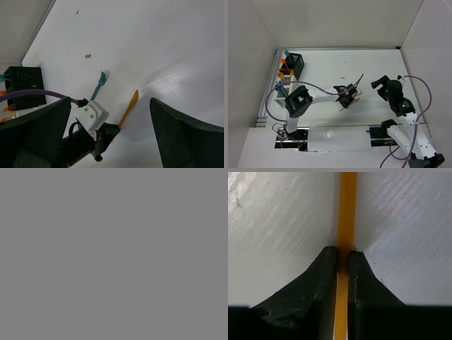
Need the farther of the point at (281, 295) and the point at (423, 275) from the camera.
The point at (423, 275)
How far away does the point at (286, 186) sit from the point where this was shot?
13.3 centimeters
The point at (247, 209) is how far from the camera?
13.9 centimeters
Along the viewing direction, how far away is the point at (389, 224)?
14.5 centimeters
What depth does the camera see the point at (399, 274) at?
16.1 centimeters
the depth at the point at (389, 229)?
14.7 centimeters
